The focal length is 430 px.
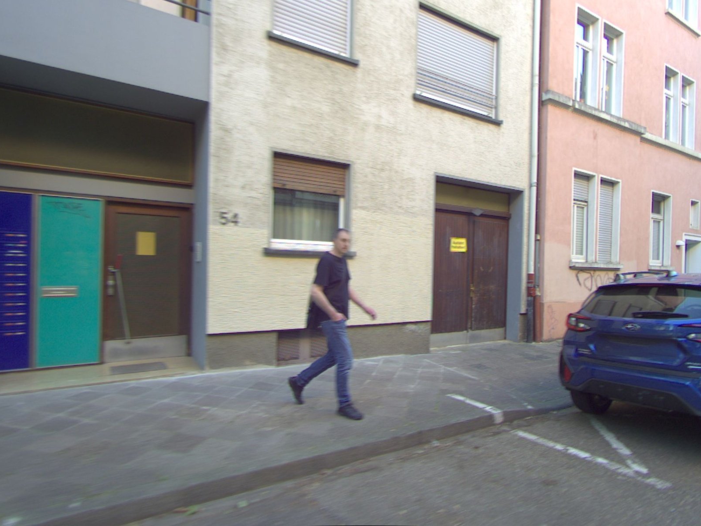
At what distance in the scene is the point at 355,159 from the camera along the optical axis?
649 centimetres

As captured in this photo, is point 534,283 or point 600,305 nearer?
point 600,305

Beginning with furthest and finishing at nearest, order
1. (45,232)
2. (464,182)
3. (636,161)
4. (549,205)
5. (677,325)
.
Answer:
(636,161) → (549,205) → (464,182) → (45,232) → (677,325)

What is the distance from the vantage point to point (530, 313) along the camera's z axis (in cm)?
868

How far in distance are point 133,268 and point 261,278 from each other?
5.61ft

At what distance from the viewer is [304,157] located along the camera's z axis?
20.3 feet

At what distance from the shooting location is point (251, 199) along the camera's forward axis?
5.69 metres

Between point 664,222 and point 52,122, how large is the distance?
1408cm

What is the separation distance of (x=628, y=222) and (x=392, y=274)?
285 inches

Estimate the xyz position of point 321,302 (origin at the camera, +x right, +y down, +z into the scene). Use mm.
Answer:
(-281, 365, 4179)

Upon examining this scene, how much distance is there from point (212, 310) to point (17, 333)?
2.19 metres

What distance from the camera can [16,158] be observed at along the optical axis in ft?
16.9

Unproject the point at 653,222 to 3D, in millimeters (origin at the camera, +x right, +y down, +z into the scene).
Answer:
(8682, -1112, 12073)

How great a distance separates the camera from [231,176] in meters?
5.50

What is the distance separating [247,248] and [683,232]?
43.0 feet

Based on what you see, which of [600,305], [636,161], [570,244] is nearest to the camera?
[600,305]

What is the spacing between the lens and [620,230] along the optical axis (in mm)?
10298

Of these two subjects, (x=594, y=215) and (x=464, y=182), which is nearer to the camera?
(x=464, y=182)

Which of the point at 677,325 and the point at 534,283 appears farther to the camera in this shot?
the point at 534,283

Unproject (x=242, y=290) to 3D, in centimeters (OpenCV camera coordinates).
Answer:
(-139, 35, 566)

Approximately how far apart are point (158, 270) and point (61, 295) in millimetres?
1133

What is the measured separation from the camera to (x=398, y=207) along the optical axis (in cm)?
692

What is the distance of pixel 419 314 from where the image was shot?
7.18m
